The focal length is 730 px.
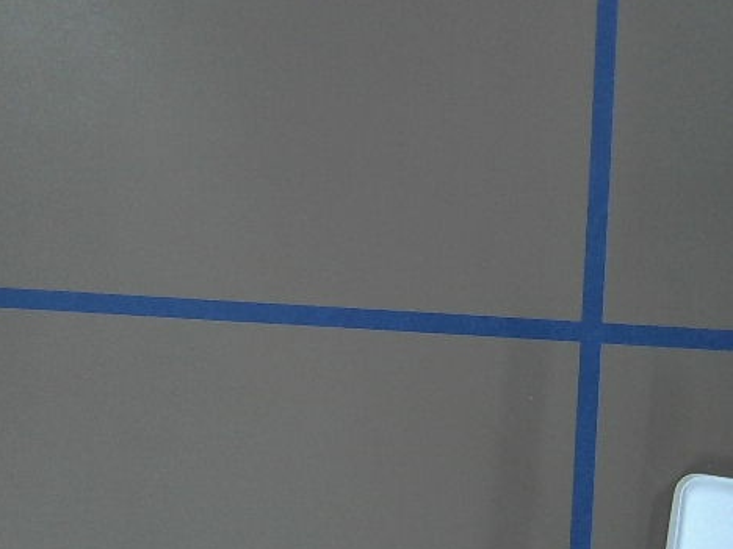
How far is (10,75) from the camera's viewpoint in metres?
0.376

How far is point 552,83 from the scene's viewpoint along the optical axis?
364mm

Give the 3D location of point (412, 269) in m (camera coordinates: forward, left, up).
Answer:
(0.360, -0.023, 0.002)

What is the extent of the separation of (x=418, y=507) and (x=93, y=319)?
186 millimetres

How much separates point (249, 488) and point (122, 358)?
0.090 m

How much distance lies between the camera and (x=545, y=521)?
13.67 inches

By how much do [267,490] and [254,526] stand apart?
0.061ft

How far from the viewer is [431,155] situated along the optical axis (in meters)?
0.364

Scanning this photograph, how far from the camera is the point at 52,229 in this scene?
369 millimetres

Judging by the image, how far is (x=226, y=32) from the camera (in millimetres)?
373

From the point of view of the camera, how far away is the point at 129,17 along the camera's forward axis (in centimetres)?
37.5

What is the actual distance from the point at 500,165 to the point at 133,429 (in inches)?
8.81

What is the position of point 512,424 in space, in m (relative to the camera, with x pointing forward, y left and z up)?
(0.352, -0.071, -0.073)

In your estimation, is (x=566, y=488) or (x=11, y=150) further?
(x=11, y=150)

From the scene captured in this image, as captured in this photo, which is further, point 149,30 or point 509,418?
point 149,30

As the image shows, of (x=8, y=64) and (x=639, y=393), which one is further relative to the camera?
(x=8, y=64)

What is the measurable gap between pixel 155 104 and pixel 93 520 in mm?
210

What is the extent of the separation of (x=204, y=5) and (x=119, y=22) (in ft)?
0.144

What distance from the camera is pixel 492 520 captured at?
1.143 ft

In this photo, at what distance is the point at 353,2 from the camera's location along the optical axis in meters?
0.371

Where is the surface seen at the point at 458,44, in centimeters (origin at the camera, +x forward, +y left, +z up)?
(36.7, -4.5, 11.4)
